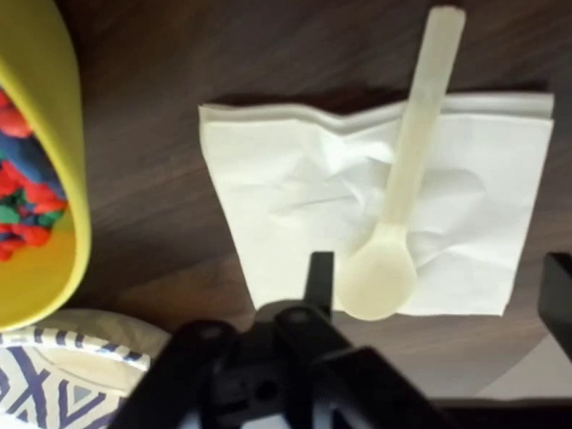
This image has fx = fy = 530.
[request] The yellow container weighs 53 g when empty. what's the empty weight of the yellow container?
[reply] 53 g
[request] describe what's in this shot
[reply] A cream spoon rests on a folded white napkin on a dark wooden surface, with a yellow container of red, blue and green bits and a blue-and-white patterned dish at the left, and dark gripper parts in the foreground.
[request] What's the depth to the striped bowl @ (x=51, y=387)? No need to be exact.
[reply] The camera is 14 inches from the striped bowl @ (x=51, y=387).
[request] Tell me which of the spoon @ (x=408, y=162) and pixel (x=438, y=236) is more distant from the lens.
[reply] Pixel (x=438, y=236) is more distant.
[request] what depth is pixel (x=358, y=211) at
No need to be exact.
[reply] Roughly 8 inches.
[request] So how far away from us is the napkin @ (x=485, y=213) in this picture? No need to be exact.
[reply] The depth is 8 inches.
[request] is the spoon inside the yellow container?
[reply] No, it's lying across the white napkin.
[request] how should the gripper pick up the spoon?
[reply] Close gently across the middle of its thin handle and lift slowly so the napkin doesn't come along.
